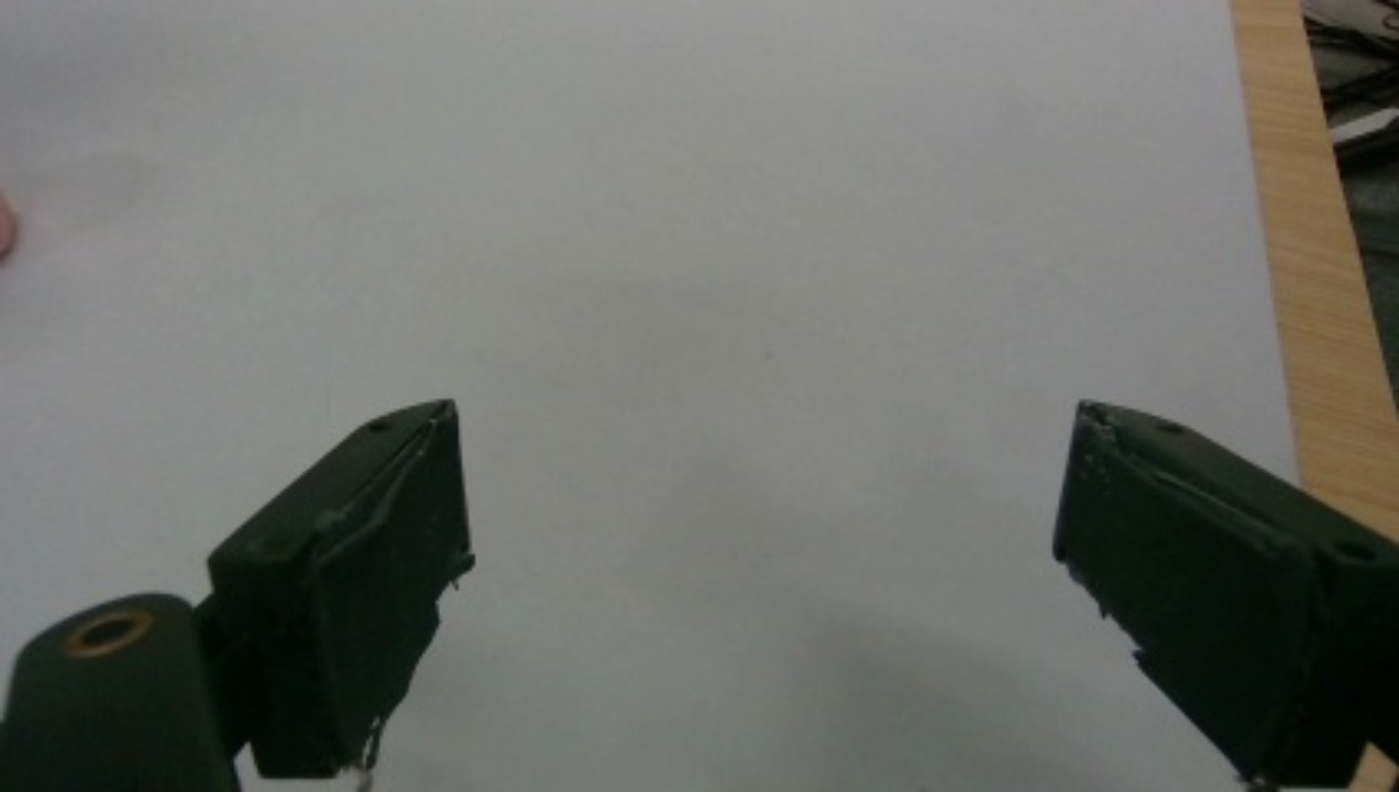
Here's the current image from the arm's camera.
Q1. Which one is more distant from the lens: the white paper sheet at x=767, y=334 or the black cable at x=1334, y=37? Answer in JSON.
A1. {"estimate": "black cable"}

